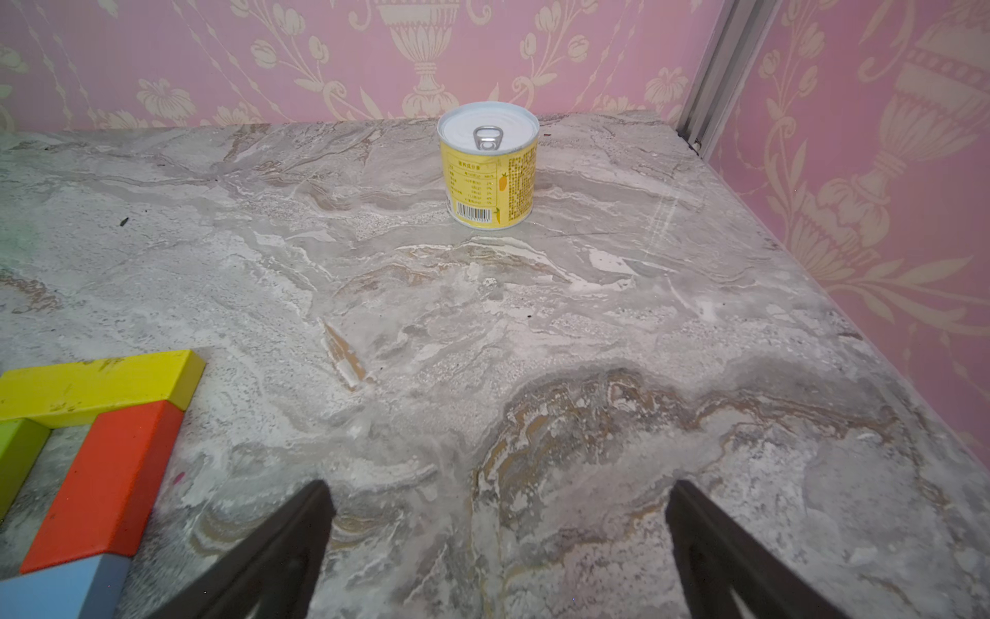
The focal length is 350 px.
Question: Where's the light-blue block at <87, 596> relative to you, gripper frame, all three ways?
[A] left by 14 cm; down by 5 cm; forward by 0 cm
[B] right by 14 cm; up by 5 cm; forward by 0 cm
[C] left by 14 cm; up by 5 cm; forward by 0 cm
[D] right by 14 cm; down by 5 cm; forward by 0 cm
Answer: [A]

Question: Which side of the fingers is the red block at <104, 499> on, and how far over?
[A] right by 16 cm
[B] left by 16 cm
Answer: [B]

Question: Looking down the gripper's axis, how far ahead of the tips is the red block at <104, 499>?
[A] 3 cm
[B] 28 cm
[C] 6 cm
[D] 13 cm
Answer: [A]

